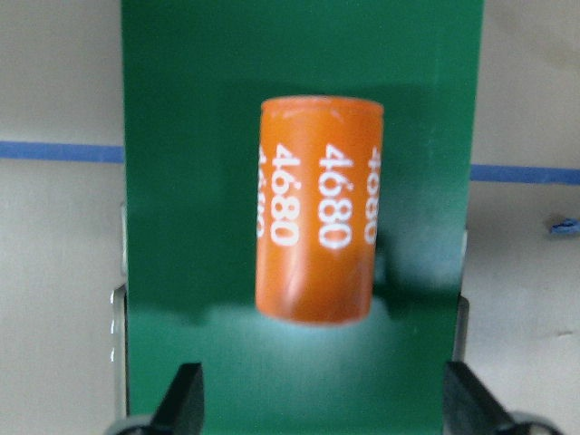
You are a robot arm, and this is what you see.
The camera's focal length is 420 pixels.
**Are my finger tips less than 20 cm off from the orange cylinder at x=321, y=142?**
Yes.

